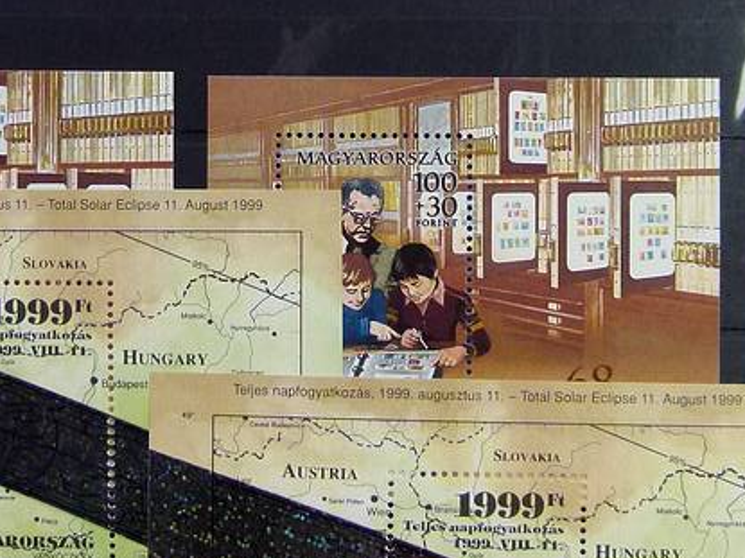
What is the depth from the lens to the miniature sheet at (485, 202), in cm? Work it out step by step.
Edge pixels: (207, 183), (720, 183)
True size parallel to the image plane ≈ 8.1 cm
Size in pixels = 720 - 207 = 513 px
Focal length ≈ 1910 px
Distance = focal length * true size / size in pixels = 1910 * 8.1 / 513 = 30.2 cm
